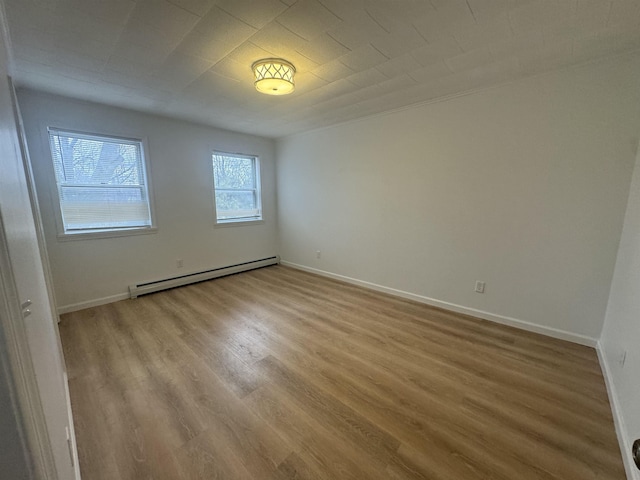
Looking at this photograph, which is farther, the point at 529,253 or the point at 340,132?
the point at 340,132

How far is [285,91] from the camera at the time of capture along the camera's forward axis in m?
2.23

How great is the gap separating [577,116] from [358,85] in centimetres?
186

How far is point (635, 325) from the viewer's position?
57.7 inches

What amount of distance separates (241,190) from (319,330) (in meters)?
3.02

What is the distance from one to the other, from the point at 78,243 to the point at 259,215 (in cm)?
256

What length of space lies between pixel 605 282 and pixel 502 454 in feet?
5.99

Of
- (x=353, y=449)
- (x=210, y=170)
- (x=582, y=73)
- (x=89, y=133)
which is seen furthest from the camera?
(x=210, y=170)

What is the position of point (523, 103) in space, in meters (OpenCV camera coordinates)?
(1.86, -1.25, 2.34)

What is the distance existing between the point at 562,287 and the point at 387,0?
2707 mm

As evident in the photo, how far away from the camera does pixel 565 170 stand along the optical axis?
2213mm

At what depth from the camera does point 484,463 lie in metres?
1.31

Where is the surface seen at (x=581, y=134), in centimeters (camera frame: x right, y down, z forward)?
(217, -88, 212)

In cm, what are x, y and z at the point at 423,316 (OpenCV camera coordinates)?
(117, 86, 288)

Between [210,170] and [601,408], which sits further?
[210,170]

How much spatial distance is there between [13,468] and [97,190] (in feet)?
11.8

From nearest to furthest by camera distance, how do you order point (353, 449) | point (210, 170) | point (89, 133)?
1. point (353, 449)
2. point (89, 133)
3. point (210, 170)

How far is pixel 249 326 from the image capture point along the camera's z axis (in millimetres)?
2674

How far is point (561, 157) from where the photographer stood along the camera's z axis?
87.3 inches

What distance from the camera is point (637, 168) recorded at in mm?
1869

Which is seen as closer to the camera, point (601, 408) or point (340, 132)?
point (601, 408)

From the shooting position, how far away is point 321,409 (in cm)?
163

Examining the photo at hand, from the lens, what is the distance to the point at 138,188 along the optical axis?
3.41 metres
